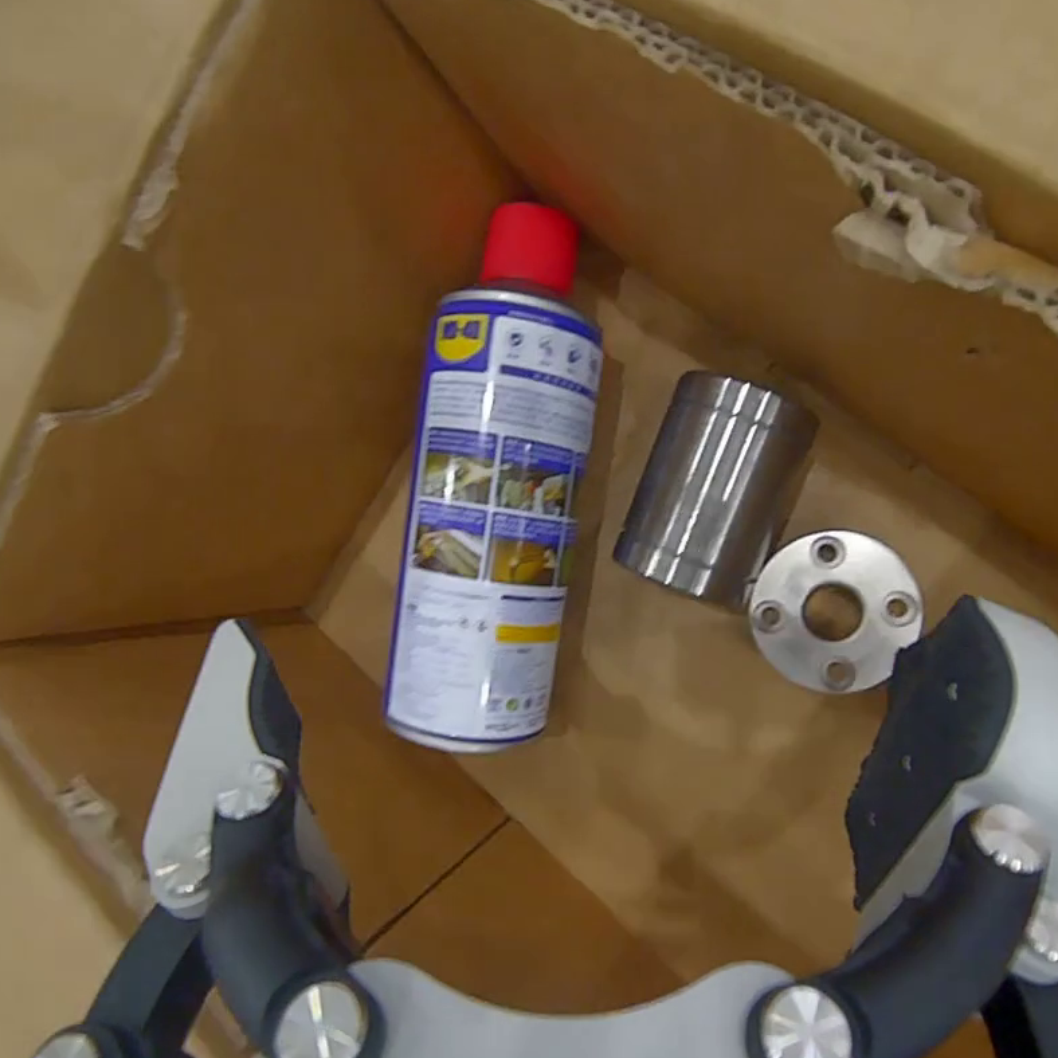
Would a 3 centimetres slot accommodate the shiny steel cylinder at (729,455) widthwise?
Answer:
nope
